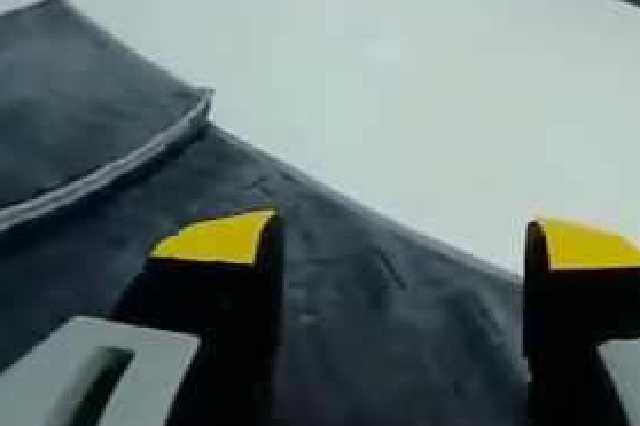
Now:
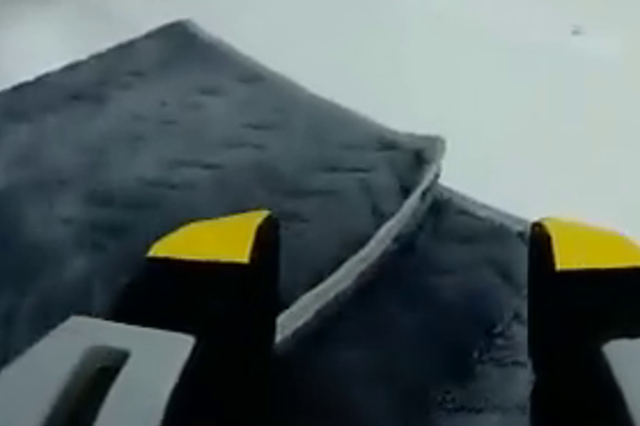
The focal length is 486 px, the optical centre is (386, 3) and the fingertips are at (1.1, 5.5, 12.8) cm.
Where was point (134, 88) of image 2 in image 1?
[20, 42]
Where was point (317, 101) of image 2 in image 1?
[146, 64]
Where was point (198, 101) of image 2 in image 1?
[64, 55]
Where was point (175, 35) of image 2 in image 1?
[52, 8]
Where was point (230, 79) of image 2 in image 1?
[89, 42]
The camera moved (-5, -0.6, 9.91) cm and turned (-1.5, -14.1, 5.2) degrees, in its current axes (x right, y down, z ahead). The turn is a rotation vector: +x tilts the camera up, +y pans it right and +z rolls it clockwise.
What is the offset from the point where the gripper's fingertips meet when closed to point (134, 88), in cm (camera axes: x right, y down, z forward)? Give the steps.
Same point in image 1: (20, 42)
Lens distortion: too large to triangulate
Depth by eye ≈ 25.2 cm
Right of the camera ≈ -14.7 cm
Down from the camera ≈ 4.9 cm
From the fingertips = (right, down, depth) − fingertips = (-14.7, 4.9, 25.2) − (1.1, 5.5, 12.8) = (-15.8, -0.6, 12.4) cm
Between the fingers? no
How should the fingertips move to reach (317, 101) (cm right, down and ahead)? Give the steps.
Same point in image 1: (146, 64)
Lens distortion: too large to triangulate
Depth by eye ≈ 24.7 cm
Right of the camera ≈ -3.6 cm
Down from the camera ≈ 5.1 cm
From the fingertips = (right, down, depth) − fingertips = (-3.6, 5.1, 24.7) − (1.1, 5.5, 12.8) = (-4.7, -0.4, 11.9) cm
Between the fingers? no
